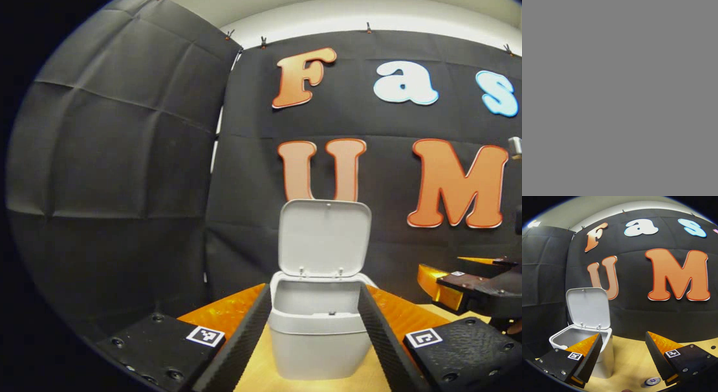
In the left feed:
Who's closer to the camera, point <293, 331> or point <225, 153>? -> point <293, 331>
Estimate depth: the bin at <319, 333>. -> about 27.9 cm
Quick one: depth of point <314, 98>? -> about 77.6 cm
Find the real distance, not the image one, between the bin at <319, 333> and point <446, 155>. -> about 69.6 cm
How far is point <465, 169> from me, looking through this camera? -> about 42.6 cm
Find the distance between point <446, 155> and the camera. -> about 46.4 cm
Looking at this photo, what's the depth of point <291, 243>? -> about 48.5 cm
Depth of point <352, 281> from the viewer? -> about 44.6 cm
